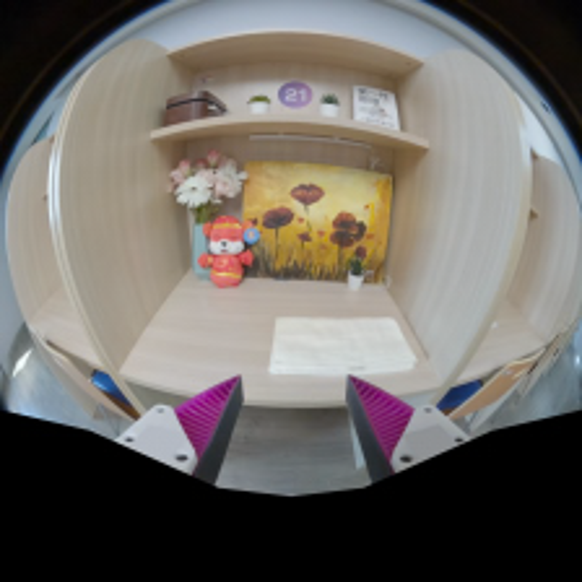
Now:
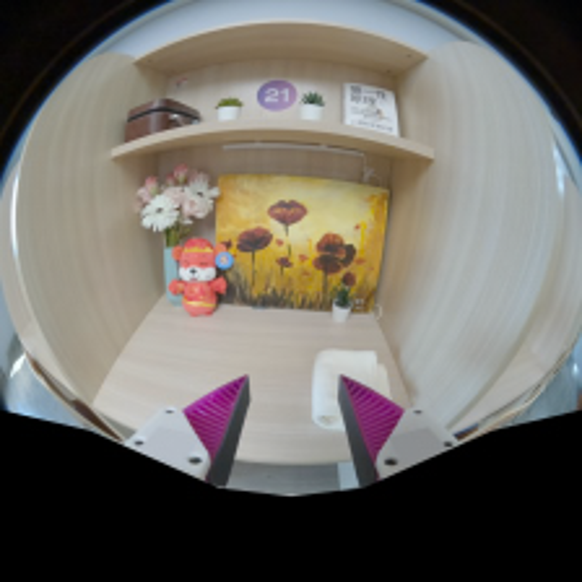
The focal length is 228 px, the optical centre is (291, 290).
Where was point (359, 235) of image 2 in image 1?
[369, 213]
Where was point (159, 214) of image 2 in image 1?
[194, 192]
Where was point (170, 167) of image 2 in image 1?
[200, 153]
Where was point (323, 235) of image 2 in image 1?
[338, 213]
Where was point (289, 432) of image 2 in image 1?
[323, 375]
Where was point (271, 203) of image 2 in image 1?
[293, 186]
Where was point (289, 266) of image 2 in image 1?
[309, 240]
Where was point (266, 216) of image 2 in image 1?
[288, 197]
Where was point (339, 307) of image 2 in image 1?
[353, 276]
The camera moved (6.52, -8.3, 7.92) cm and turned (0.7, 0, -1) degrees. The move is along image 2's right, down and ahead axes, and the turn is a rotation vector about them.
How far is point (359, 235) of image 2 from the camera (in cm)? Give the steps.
Match in image 1: (369, 213)
Lens distortion: too large to triangulate
Depth ~ 61.6 cm
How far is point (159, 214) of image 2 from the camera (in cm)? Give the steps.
Match in image 1: (194, 192)
Lens distortion: too large to triangulate
Depth ~ 48.8 cm
